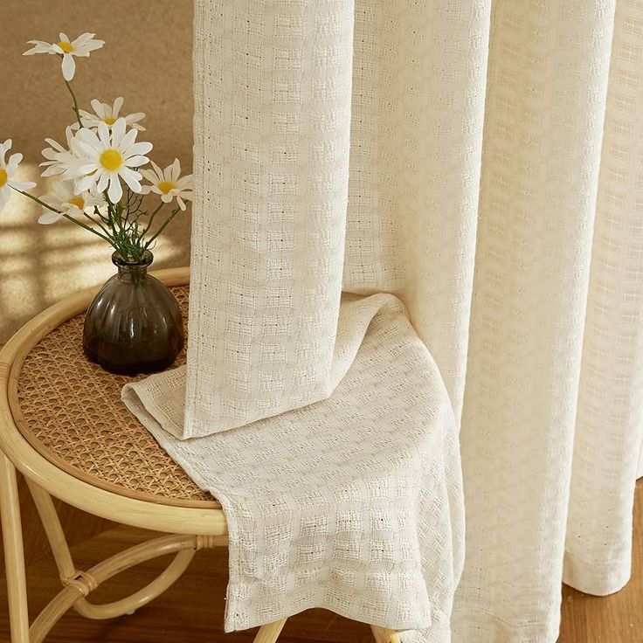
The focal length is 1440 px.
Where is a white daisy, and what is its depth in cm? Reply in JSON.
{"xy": [109, 159], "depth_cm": 123.6}
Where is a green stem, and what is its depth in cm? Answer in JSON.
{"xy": [65, 216], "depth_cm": 128.4}
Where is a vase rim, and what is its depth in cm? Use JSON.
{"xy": [132, 264], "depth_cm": 131.7}
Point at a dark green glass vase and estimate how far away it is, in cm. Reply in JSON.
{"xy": [133, 321], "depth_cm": 132.2}
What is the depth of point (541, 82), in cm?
130.0
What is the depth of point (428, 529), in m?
1.253
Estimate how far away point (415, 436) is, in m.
1.234
